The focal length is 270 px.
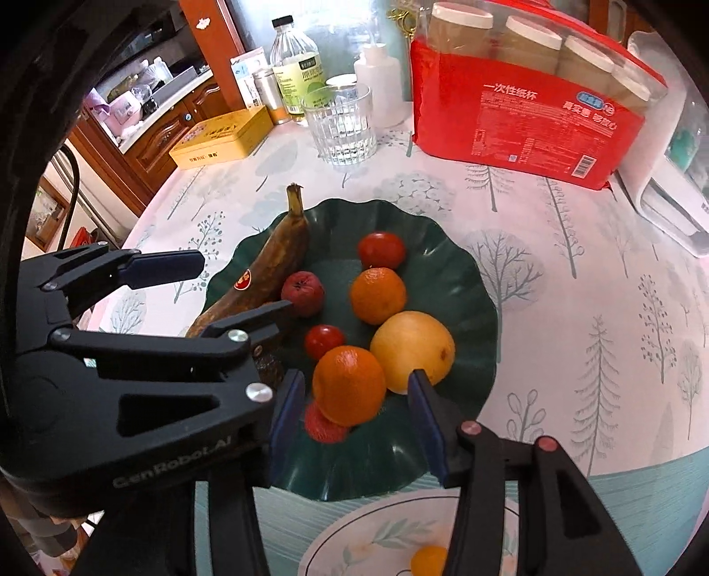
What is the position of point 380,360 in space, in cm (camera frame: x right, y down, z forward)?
(1.5, 3.3, 15.9)

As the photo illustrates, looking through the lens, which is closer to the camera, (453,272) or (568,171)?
(453,272)

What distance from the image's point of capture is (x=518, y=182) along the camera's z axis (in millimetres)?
252

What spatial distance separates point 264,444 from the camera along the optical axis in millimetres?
69

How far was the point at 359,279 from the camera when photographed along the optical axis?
186 mm

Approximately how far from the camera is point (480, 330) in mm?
175

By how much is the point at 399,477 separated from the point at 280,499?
99 millimetres

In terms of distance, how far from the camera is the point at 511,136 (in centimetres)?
21.3

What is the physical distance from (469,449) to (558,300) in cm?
19.7

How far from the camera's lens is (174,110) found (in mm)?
838

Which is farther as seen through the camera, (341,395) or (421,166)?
(421,166)

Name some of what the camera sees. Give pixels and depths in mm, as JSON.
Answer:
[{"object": "white floral dish", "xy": [355, 532], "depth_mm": 147}]

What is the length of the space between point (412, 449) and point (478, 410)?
0.162 ft

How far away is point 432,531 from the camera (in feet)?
0.456

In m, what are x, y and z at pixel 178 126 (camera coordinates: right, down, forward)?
(-0.881, -0.889, 0.907)

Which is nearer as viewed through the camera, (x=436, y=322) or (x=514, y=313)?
(x=436, y=322)

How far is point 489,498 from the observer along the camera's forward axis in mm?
47

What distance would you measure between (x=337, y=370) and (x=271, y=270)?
10.6 centimetres
